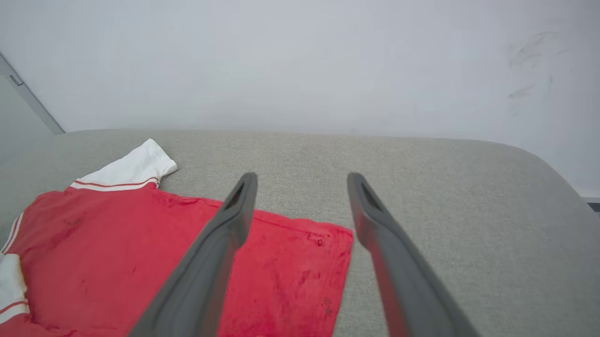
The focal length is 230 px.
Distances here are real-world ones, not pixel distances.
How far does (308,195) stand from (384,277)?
9.39 inches

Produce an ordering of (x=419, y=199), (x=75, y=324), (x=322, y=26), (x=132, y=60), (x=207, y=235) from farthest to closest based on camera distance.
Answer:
(x=132, y=60) > (x=322, y=26) > (x=419, y=199) > (x=75, y=324) > (x=207, y=235)

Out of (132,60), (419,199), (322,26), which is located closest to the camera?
(419,199)

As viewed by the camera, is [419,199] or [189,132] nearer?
[419,199]

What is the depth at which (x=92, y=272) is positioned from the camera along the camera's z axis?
0.795ft

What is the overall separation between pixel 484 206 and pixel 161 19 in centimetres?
71.5

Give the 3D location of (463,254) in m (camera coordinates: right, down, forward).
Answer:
(0.173, 0.094, 0.234)

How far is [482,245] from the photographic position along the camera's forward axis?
0.24 meters

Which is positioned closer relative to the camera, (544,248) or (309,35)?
(544,248)

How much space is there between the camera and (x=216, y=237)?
0.07m

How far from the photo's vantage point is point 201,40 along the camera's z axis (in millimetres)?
529

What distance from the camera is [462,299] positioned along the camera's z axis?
20.3 centimetres

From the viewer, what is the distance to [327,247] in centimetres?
24.3

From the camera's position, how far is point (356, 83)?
53.2 centimetres

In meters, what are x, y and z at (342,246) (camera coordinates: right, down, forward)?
(0.047, 0.086, 0.242)

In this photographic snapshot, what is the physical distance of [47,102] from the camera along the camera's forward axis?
29.98 inches

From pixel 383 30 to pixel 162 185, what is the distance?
0.50m

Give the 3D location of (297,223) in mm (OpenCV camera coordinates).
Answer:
(-2, 68, 268)

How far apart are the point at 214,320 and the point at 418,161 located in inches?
14.37

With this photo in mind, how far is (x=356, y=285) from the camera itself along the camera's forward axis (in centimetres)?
21.8

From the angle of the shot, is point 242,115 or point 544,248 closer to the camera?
point 544,248

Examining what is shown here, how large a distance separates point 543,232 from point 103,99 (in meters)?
1.04

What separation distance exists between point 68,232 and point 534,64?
2.776ft
